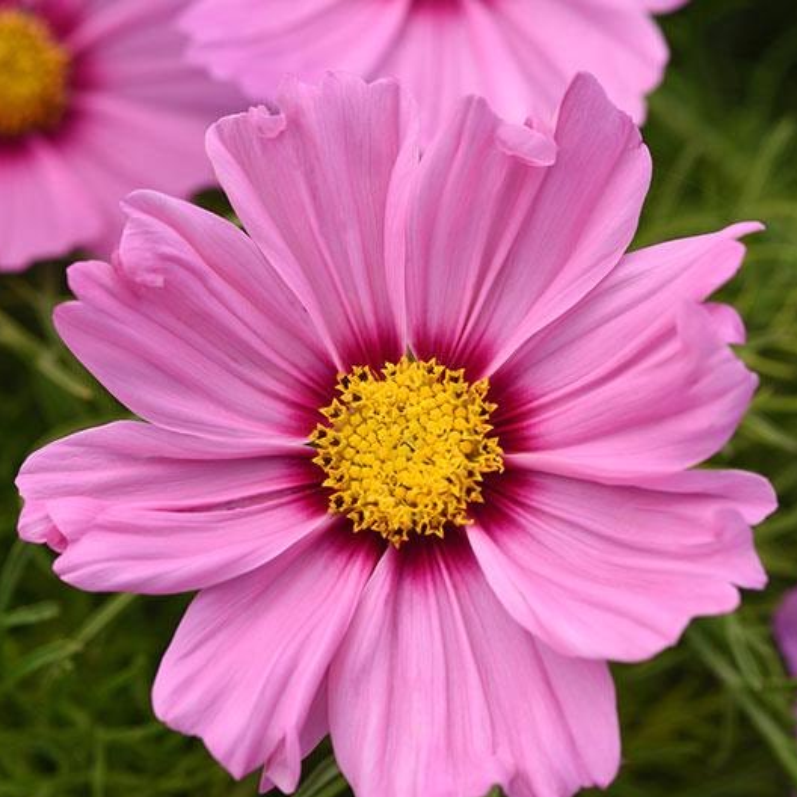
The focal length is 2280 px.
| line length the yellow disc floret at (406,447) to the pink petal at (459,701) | 3 centimetres |
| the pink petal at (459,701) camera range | 22 centimetres |
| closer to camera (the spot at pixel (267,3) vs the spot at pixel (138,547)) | the spot at pixel (138,547) |
